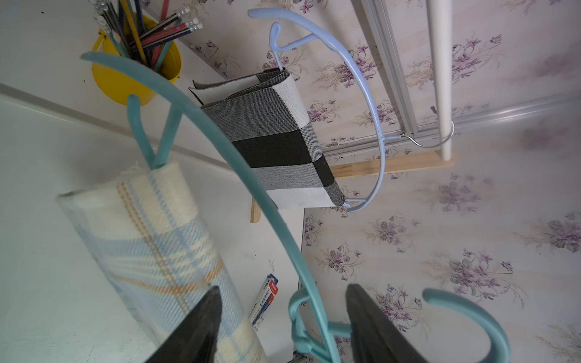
Along the tool's pointing axis, how far past the tip is the pale plaid scarf at (x=150, y=239)? Answer in cm. Answer in JSON. -> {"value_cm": 5.0}
How far apart sideways are the gripper tips and the pale plaid scarf at (x=150, y=239), and in what direction? Answer in cm. Answer in JSON. Count right as positive. -> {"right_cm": -9.8}
